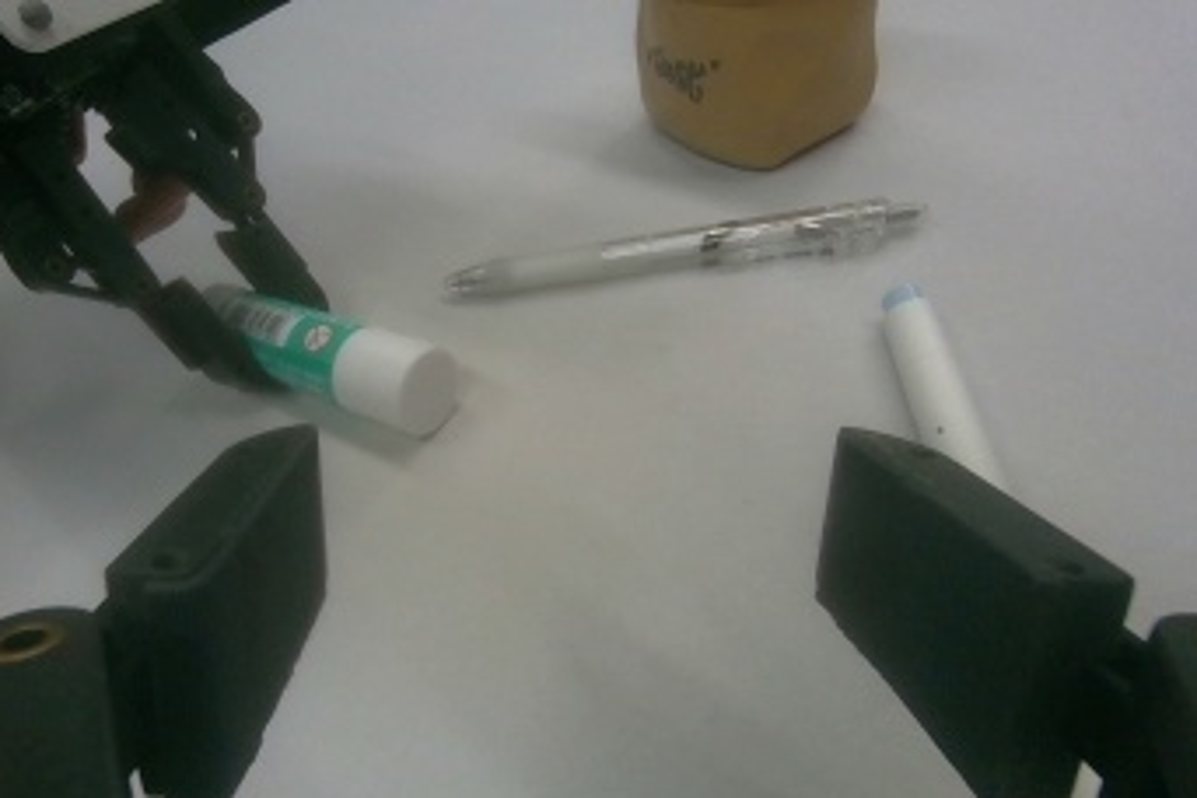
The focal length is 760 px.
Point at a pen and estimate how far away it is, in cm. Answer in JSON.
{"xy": [841, 229], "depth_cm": 22.9}
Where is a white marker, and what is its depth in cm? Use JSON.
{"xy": [950, 428], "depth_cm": 16.8}
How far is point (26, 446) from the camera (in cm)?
25.7
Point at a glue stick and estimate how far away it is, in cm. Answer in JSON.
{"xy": [386, 376], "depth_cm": 20.4}
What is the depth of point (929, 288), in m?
0.213
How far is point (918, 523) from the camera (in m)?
0.080
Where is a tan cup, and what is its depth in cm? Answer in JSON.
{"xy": [754, 64], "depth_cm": 24.1}
